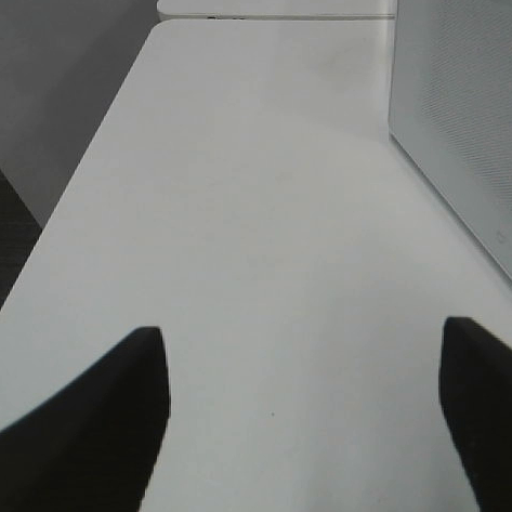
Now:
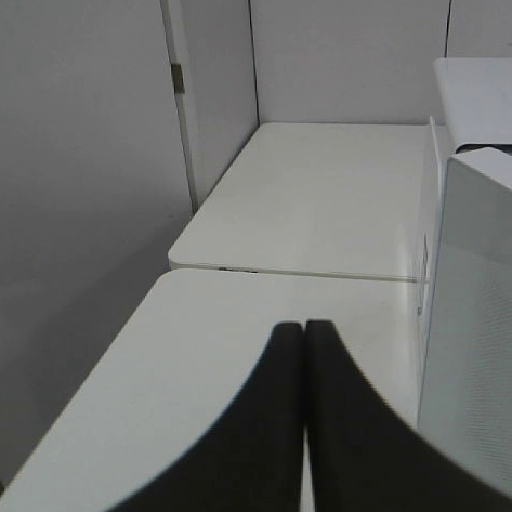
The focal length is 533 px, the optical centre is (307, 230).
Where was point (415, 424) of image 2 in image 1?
[386, 129]
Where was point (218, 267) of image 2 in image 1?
[206, 16]
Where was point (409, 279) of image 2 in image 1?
[390, 17]
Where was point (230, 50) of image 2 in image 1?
out of view
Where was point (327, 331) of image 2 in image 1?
on the gripper
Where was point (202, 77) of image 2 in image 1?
out of view
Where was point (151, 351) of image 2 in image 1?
[157, 89]
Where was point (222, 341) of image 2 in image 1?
[219, 78]
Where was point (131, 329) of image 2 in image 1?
[136, 73]
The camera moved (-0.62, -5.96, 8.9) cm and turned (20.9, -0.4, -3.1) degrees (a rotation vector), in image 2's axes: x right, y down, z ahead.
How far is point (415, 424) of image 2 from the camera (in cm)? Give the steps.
In image 1: (386, 129)
Lens distortion: small
Without the rotation = (386, 129) rotated by (-20.9, 0.4, 3.1) degrees = (390, 330)
Shift in y = 330 - 424 = -94 px
Pixels from centre = 330 - 230 = 100 px
Depth = (focal length * move down - pixels from centre * move ahead) / shift = (533 * (-5.96) - 100 * 8.9) / (-94) = (-3176.68 - 890) / (-94) = -4066.68 / (-94) = 43.3 cm
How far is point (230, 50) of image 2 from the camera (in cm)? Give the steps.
In image 1: out of view, so can't triangulate
Depth ~ 89.0 cm
